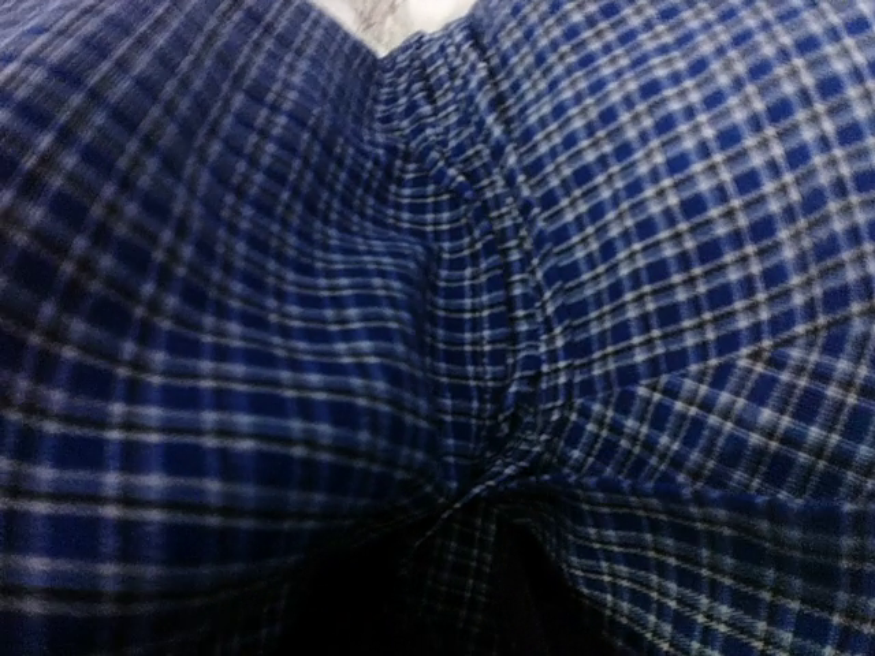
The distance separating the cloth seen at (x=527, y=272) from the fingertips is 2.6 in.
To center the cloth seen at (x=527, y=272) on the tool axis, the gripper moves 0.8 in to the right and 2.2 in up.
